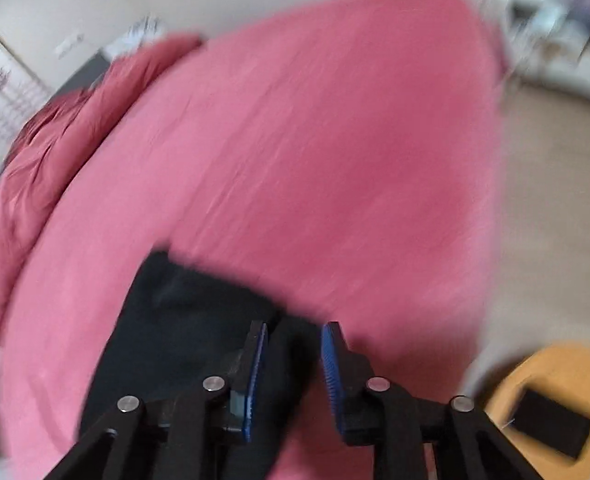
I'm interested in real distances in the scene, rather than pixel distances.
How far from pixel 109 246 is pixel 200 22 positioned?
204.7cm

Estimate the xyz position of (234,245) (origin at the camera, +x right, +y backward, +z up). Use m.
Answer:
(-0.053, -0.247, -0.005)

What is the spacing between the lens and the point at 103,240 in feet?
1.240

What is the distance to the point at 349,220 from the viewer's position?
0.212 metres

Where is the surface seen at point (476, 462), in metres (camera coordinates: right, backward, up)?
(0.045, -0.042, -0.053)

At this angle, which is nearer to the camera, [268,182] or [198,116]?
[268,182]

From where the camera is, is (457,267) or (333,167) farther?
(333,167)

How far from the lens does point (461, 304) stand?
152 millimetres

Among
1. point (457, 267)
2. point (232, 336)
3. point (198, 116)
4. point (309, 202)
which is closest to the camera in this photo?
point (457, 267)

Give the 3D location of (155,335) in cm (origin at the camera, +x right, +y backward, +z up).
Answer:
(-12.2, -21.5, -8.2)

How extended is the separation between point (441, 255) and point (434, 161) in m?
0.089

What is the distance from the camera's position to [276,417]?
15.0cm

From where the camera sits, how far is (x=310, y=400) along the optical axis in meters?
0.154

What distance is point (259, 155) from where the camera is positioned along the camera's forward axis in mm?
306

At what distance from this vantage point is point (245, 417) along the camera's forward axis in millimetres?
70

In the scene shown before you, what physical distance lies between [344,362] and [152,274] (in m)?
0.228

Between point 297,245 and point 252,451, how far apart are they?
0.154 meters

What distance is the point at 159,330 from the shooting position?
8.55 inches

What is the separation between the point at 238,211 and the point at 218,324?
4.41 inches

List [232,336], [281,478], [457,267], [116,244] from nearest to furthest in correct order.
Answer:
1. [281,478]
2. [457,267]
3. [232,336]
4. [116,244]

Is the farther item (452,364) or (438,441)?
(452,364)

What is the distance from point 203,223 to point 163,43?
1.320 meters

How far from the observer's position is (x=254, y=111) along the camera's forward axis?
375 millimetres
